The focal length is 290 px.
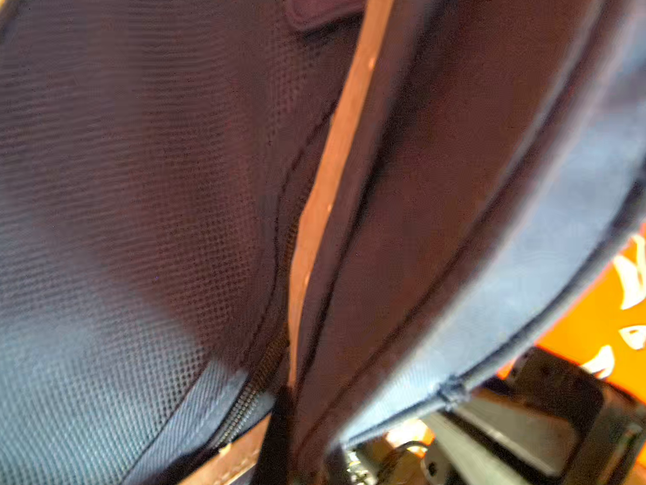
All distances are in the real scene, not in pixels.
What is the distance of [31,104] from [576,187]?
120 mm

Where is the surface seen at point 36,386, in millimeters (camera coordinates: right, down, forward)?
(-78, 37, 72)

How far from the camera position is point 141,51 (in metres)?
0.072

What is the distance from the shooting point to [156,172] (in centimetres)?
7.3

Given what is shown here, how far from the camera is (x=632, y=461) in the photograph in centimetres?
15.1

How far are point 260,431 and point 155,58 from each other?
4.74 inches

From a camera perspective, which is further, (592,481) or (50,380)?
(592,481)

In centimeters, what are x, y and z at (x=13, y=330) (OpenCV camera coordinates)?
(-8.0, 2.1, 6.8)

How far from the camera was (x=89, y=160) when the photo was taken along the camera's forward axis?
6.9 cm

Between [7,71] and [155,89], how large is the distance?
34 mm

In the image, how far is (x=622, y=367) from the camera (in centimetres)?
58.0

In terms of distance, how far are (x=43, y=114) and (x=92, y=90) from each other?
0.013 meters

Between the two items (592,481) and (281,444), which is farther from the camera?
(592,481)

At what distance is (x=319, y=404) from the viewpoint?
3.14 inches

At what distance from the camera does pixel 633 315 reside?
58.3 centimetres

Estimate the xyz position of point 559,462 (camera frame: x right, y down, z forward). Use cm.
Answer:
(11.6, 10.2, 15.6)

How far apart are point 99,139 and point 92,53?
0.021m

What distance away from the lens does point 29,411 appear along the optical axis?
0.073 metres

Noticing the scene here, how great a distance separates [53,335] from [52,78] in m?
0.062

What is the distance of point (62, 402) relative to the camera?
0.251 feet
